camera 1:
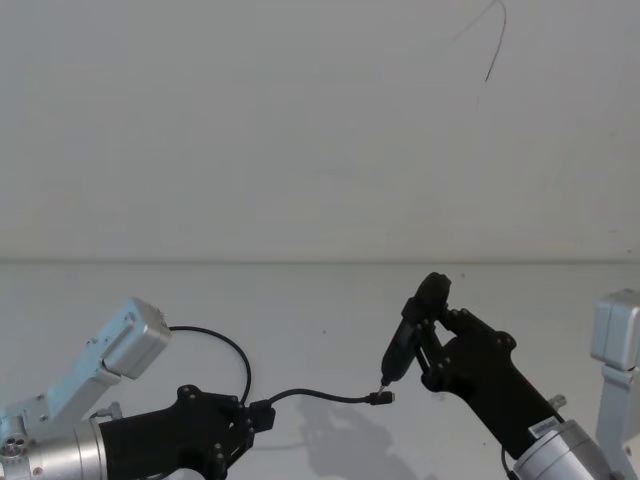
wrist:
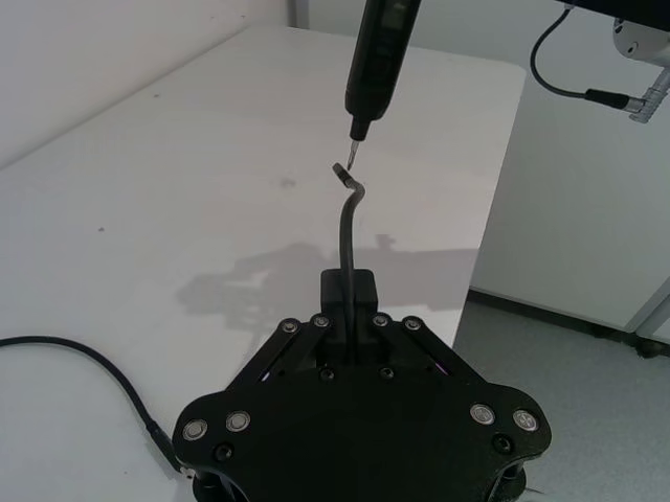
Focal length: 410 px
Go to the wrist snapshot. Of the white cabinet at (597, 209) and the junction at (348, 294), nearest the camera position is the junction.
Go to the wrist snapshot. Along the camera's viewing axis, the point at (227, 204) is 420 mm out.
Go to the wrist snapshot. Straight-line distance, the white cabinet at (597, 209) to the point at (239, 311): 855 mm.
